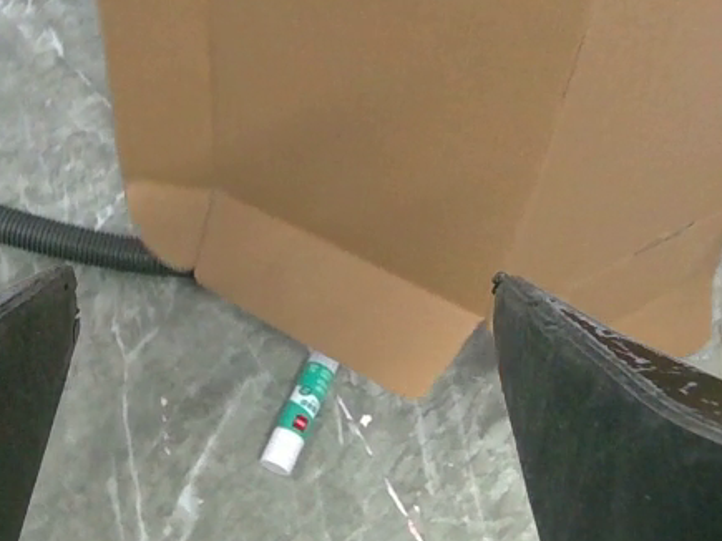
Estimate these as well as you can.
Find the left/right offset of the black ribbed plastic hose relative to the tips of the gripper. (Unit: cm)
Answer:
Left by 15.3cm.
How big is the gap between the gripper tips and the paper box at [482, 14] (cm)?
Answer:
18.3cm.
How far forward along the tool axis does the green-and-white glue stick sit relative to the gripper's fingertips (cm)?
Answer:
7.5cm.
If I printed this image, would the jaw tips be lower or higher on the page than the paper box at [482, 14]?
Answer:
Lower.
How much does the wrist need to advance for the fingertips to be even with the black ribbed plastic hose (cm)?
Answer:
19.3cm.
